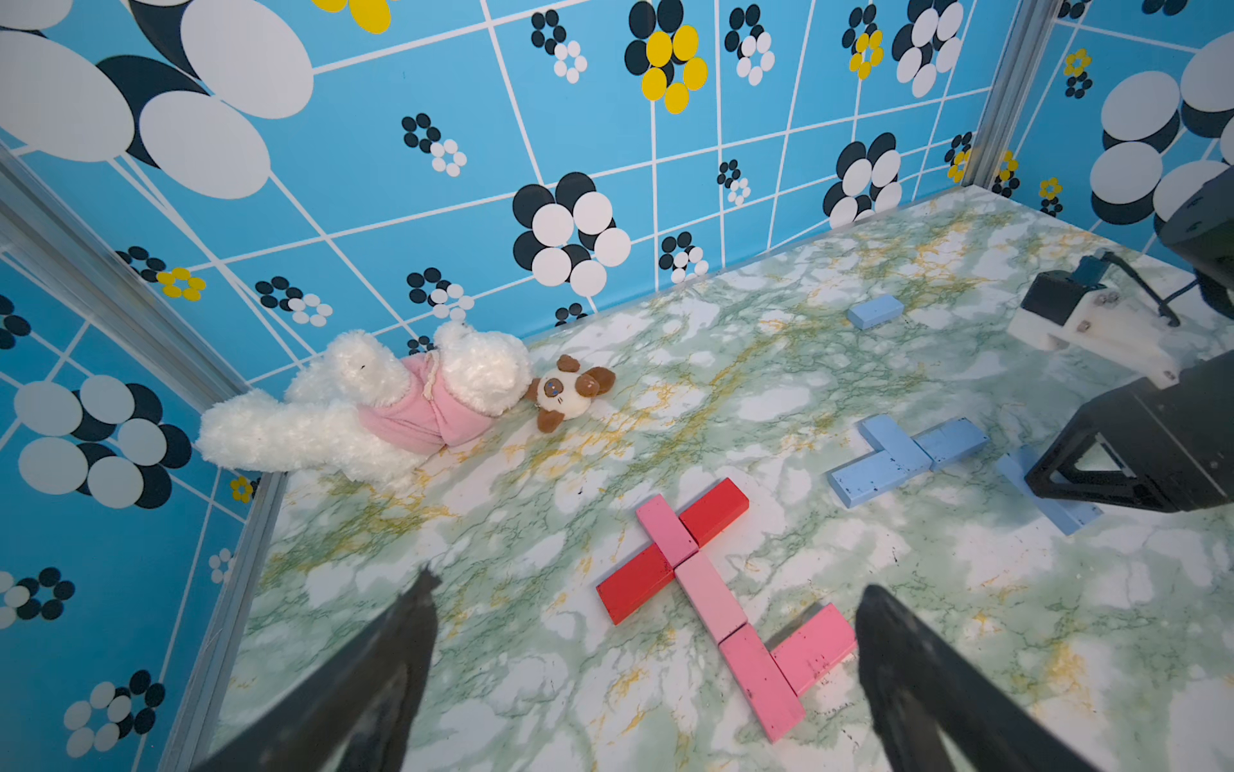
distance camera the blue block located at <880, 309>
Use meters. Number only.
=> 0.549
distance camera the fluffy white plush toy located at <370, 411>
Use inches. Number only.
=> 15.8
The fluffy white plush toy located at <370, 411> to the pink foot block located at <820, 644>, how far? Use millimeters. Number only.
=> 418
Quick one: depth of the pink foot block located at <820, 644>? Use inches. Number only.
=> 12.4
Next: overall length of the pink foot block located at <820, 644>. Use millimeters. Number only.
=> 60
